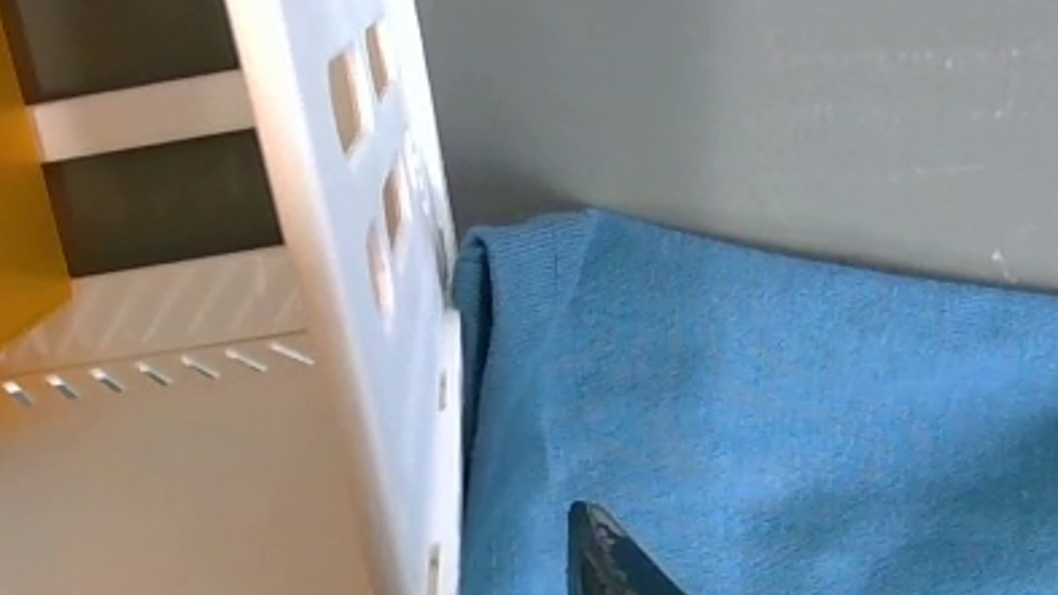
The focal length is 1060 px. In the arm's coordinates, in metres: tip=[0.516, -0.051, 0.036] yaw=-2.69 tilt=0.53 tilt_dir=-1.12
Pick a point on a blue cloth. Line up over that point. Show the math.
Blue cloth: pixel (1002, 512)
Where the gripper would land: (465, 497)
Error right in the picture ≈ 0.082 m
Error up in the picture ≈ -0.004 m
Picture right, in the arm's axes = (cos(yaw), sin(yaw)) = (cos(-2.69), sin(-2.69)) = (-0.900, -0.436)
Picture up, in the arm's axes = (-sin(yaw), cos(yaw)) = (0.436, -0.900)
Move = error right × picture right + error up × picture up = 0.082 × (-0.900, -0.436) + (-0.004) × (0.436, -0.900) = (-0.076, -0.032) m
New position = tip + move = (0.516, -0.051) + (-0.076, -0.032) = (0.440, -0.083) m
Distance to move = √((-0.076)² + (-0.032)²) = 0.082 m
Lined up before the move (within 0.02 m)? 0.082 ≥ 0.02, so no
